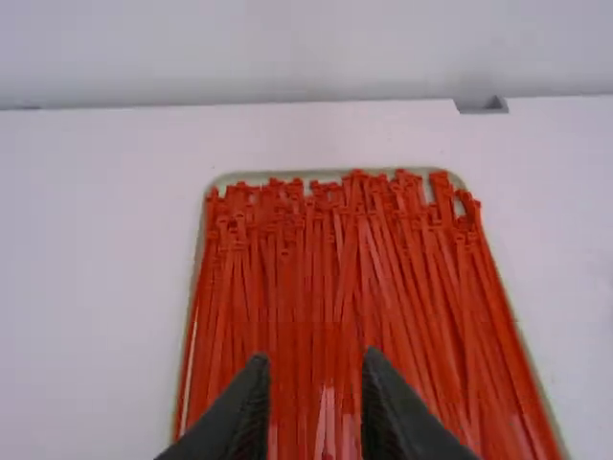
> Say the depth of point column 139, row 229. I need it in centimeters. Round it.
35
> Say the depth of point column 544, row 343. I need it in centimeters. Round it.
30
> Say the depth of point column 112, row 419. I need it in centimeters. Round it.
26
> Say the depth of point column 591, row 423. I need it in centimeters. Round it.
26
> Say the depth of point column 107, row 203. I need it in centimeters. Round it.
37
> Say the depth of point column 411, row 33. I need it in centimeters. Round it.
43
